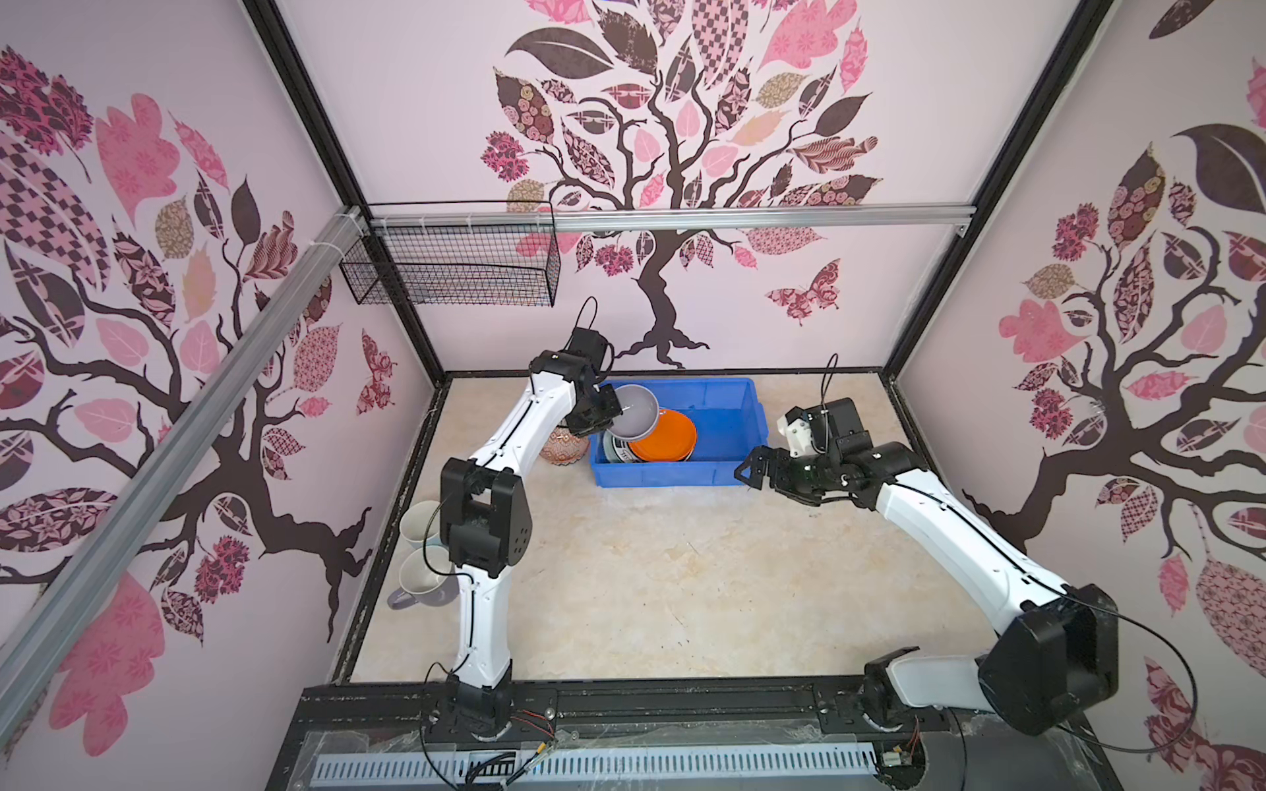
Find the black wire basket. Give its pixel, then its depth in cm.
(383, 266), 97.7 cm
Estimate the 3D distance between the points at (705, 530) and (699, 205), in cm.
64.4
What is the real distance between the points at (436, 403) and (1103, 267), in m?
1.342
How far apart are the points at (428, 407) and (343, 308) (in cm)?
41.7
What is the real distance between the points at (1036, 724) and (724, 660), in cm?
46.4
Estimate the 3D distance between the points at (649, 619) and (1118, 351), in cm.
83.0
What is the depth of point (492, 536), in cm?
54.9
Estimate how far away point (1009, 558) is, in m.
0.462
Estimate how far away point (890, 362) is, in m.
1.243
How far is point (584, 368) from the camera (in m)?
0.696
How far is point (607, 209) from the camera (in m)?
0.941
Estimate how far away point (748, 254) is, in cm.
104.2
